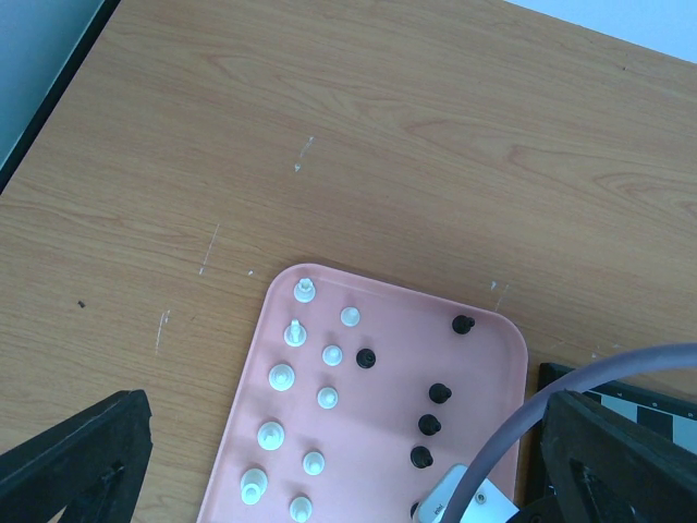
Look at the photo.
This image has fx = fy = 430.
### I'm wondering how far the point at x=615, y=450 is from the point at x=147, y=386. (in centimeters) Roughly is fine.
Roughly 32 centimeters in a straight line.

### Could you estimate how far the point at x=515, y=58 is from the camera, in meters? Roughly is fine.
Roughly 0.46 meters from the viewpoint.

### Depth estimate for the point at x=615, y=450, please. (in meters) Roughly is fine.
Around 0.07 meters.

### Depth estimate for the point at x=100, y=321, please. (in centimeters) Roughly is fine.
Maybe 33 centimeters.

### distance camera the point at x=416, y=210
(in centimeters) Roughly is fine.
That's 39 centimeters.

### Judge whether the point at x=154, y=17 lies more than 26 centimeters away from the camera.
yep

